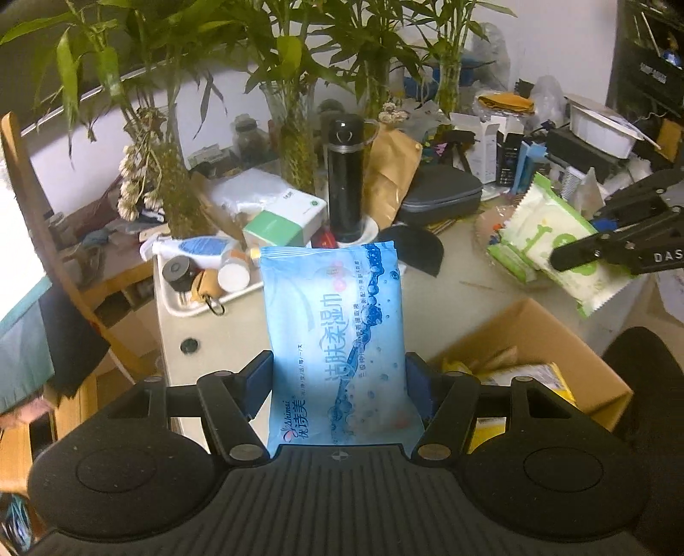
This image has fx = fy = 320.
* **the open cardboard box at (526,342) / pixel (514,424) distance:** 29.2 cm
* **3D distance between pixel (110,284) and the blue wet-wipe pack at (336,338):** 84.4 cm
